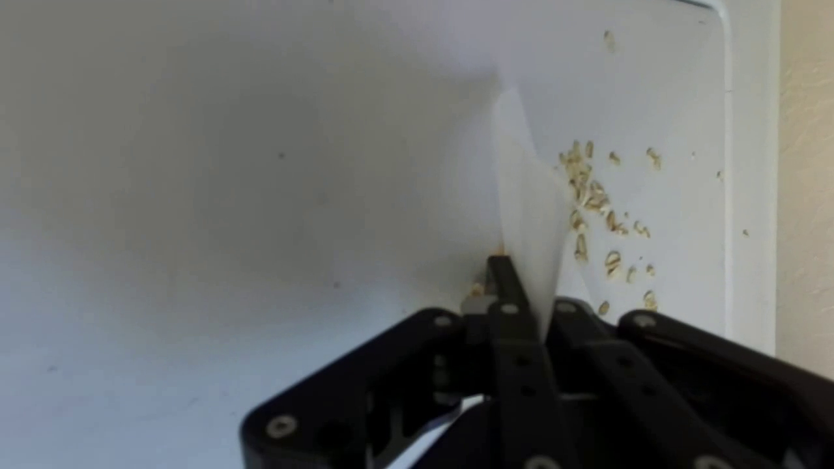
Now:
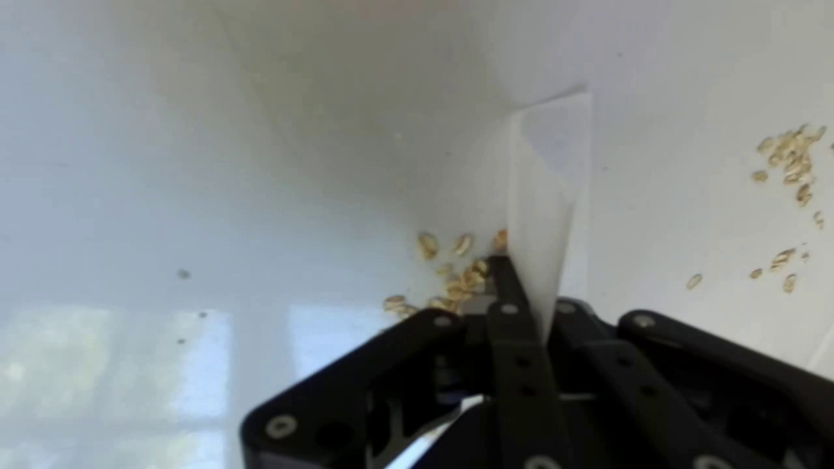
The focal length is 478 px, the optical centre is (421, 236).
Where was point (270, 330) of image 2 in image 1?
out of view
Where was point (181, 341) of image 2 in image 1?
out of view
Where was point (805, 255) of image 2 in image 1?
[648, 269]
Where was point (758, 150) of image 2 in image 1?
hidden
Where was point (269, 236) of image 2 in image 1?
out of view
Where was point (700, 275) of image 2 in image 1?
hidden
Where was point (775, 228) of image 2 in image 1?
[597, 256]
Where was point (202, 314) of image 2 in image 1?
out of view
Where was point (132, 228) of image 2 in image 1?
out of view
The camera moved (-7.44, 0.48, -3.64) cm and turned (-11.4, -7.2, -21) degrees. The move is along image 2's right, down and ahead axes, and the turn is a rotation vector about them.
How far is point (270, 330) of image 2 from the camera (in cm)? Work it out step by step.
Match in image 1: out of view, so can't triangulate
Depth by eye ~ 15.1 cm
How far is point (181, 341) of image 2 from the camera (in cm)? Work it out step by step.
Match in image 1: out of view, so can't triangulate
Depth by eye ~ 14.1 cm
